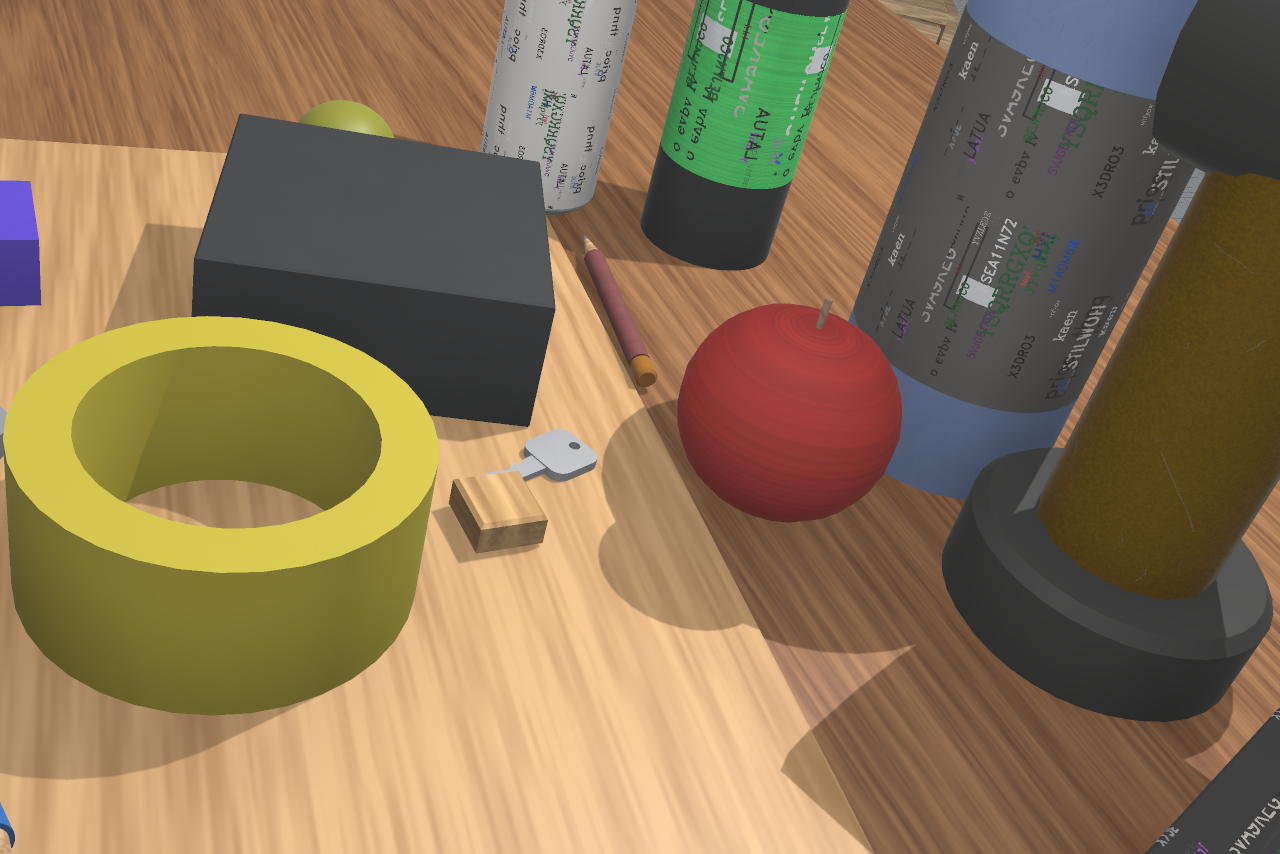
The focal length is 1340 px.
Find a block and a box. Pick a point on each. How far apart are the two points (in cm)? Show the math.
Block: at (497, 511), depth ≈ 39.7 cm
Box: at (388, 258), depth ≈ 42.7 cm
Difference across the image ≈ 8.7 cm
Depth difference = 42.7 − 39.7 = 3.0 cm
Straight-line distance = √(difference across the image² + depth difference²) = √(8.7² + 3.0²) = 9.2 cm
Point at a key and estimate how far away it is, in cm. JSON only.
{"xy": [555, 457], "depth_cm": 43.9}
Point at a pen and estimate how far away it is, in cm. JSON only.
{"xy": [619, 316], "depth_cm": 51.3}
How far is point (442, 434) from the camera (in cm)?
44.1
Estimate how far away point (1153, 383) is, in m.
0.38
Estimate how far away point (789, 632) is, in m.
0.41
